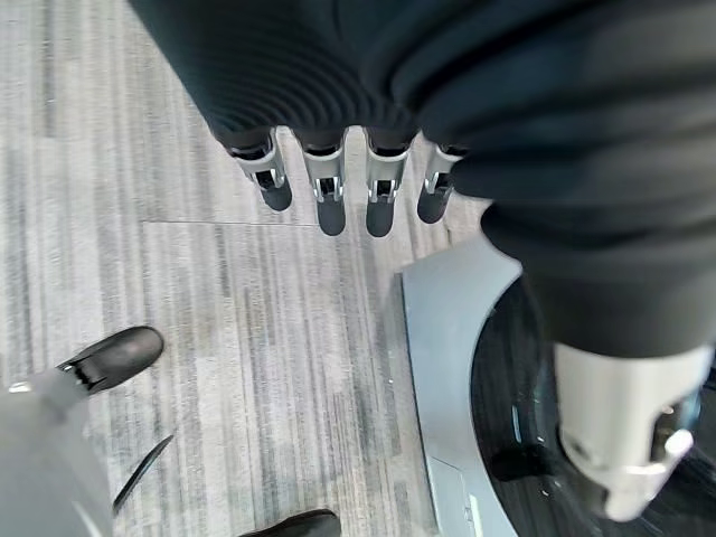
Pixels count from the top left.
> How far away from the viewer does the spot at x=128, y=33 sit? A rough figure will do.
Around 56 centimeters.
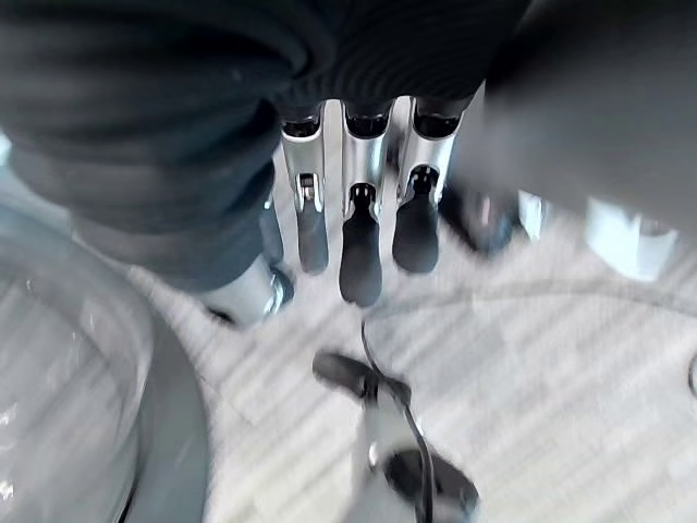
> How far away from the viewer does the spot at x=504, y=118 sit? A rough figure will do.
Around 12 centimeters.
